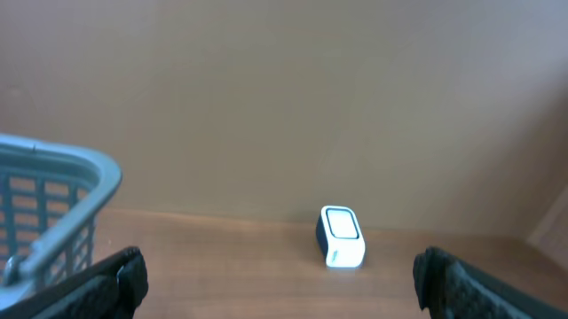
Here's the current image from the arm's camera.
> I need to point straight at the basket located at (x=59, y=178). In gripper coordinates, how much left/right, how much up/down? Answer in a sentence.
Move the gripper 9.4in to the left and 3.1in down.
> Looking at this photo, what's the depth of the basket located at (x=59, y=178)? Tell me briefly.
Somewhere near 11.9in.
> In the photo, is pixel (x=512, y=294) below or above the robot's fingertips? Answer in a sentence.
In the photo, pixel (x=512, y=294) is below the robot's fingertips.
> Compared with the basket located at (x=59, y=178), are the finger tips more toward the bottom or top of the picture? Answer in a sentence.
The finger tips are nearer the bottom of the picture than the basket located at (x=59, y=178).
